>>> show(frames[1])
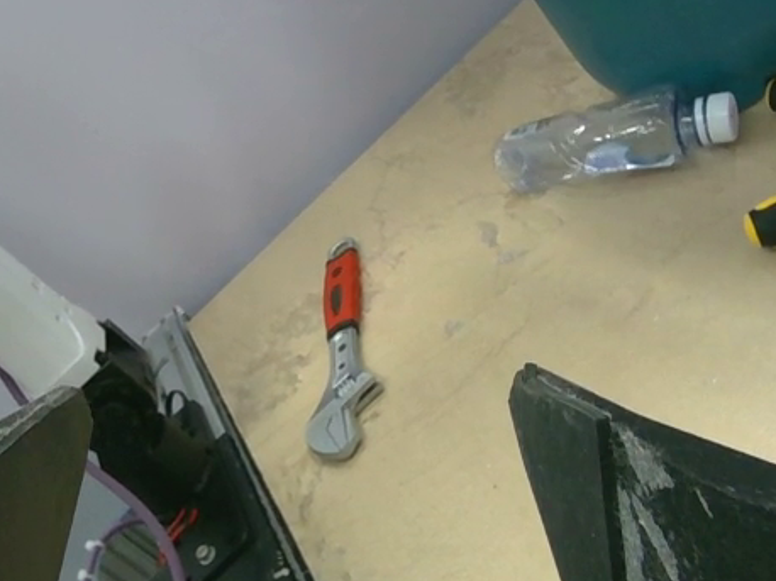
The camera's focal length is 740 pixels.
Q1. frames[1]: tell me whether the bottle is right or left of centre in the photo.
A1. right

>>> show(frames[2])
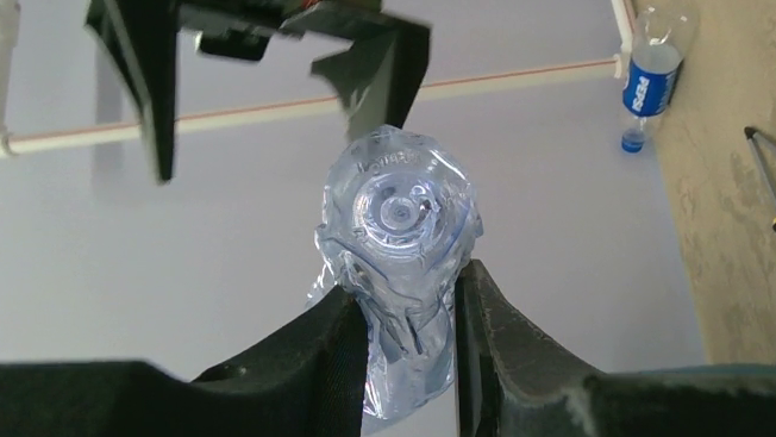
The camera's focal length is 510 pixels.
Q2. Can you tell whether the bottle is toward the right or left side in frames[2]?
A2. right

